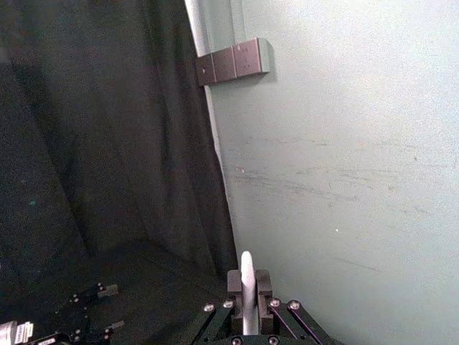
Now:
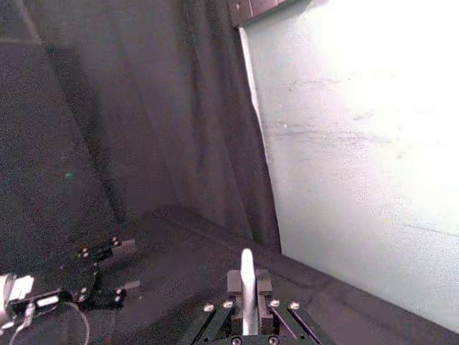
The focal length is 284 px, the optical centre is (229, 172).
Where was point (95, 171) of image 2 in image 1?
[69, 209]
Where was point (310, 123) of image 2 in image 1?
[263, 171]
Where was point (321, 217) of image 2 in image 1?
[272, 248]
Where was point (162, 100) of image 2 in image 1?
[134, 145]
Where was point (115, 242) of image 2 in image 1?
[100, 287]
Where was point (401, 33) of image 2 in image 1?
[328, 115]
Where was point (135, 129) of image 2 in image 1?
[108, 170]
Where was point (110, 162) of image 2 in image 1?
[84, 200]
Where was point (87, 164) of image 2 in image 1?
[62, 203]
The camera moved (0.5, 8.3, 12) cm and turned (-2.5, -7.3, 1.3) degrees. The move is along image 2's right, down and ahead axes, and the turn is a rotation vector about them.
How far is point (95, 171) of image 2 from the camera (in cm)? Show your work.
In image 1: (69, 209)
Lens distortion: small
Without the rotation = (69, 209) rotated by (2.5, 7.3, -1.3) degrees = (115, 198)
Shift in y = 198 - 171 = 27 px
Pixels from centre = 198 - 172 = 26 px
Depth = (focal length · move down - pixels from centre · move ahead) / shift = (284 · 8.3 - 26 · 12) / 27 = (2357.2 - 312) / 27 = 2045.2 / 27 = 75.7 cm
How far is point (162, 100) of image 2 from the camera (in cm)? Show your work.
In image 1: (134, 145)
Lens distortion: small
Without the rotation = (134, 145) rotated by (2.5, 7.3, -1.3) degrees = (172, 135)
Shift in y = 135 - 100 = 35 px
Pixels from centre = 135 - 172 = -37 px
Depth = (focal length · move down - pixels from centre · move ahead) / shift = (284 · 8.3 - (-37) · 12) / 35 = (2357.2 - (-444)) / 35 = 2801.2 / 35 = 80.0 cm
